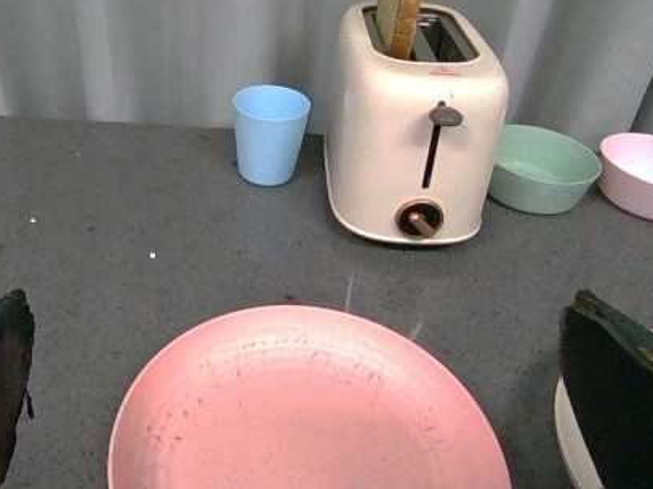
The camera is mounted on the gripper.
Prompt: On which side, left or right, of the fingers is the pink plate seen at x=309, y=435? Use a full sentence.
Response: To bring the tool in line with the pink plate seen at x=309, y=435, nudge it right.

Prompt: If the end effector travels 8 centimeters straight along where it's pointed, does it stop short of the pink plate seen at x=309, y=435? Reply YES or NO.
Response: YES

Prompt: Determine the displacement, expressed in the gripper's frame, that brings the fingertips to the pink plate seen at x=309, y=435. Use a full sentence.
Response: The fingertips will meet the pink plate seen at x=309, y=435 after a gripper-frame move of 3.8 centimeters right, 27.3 centimeters down and 19.1 centimeters forward.

